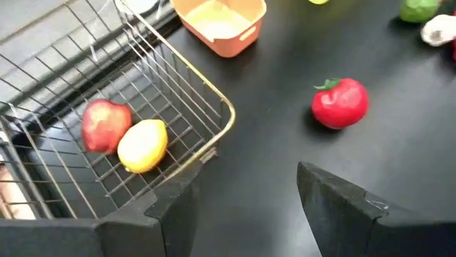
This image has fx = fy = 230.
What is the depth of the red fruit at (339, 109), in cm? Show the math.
Real size ≈ 6.4 cm
Edge pixels: (339, 79), (339, 128)
Size in the image = 128 - 79 = 49 px
Distance = focal length × real size / size in the image = 230 × 6.4 / 49 = 30.0 cm
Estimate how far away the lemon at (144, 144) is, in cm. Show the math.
Real size ≈ 7.4 cm
Edge pixels: (124, 165), (165, 124)
Size in the image = √((165 - 124)² + (165 - 124)²) = 58 px
Distance = focal length × real size / size in the image = 230 × 7.4 / 58 = 29.3 cm
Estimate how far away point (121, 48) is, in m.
0.396
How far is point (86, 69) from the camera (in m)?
0.387
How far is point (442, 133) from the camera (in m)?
0.325
